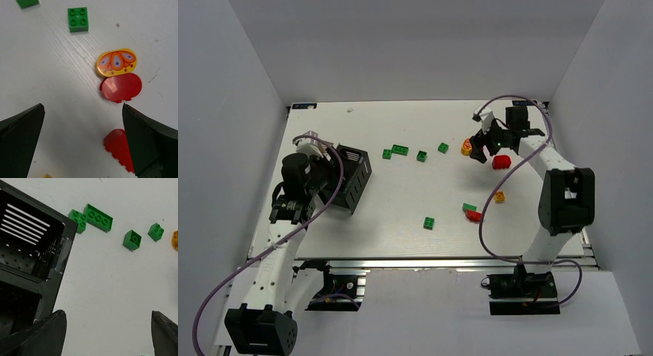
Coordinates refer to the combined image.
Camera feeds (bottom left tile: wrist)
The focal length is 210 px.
(1) Where does the black slotted container @ <14, 231> sit, left or right, with respect to the gripper? Answer in JSON.
Solution: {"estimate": "left"}
(2) gripper pushed 30 centimetres where it points... still short of the black slotted container @ <14, 231>? Answer in JSON.
Solution: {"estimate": false}
